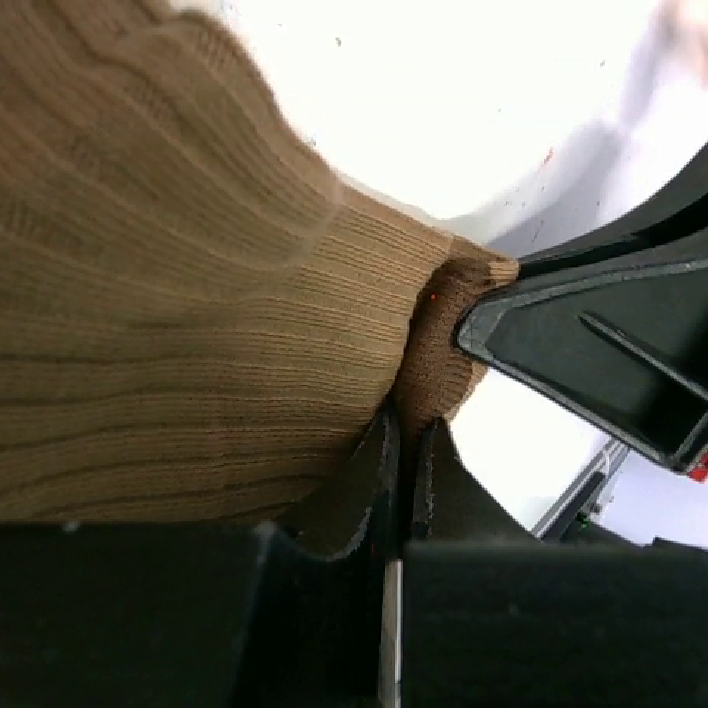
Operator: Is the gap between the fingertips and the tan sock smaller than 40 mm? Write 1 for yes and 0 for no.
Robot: 0
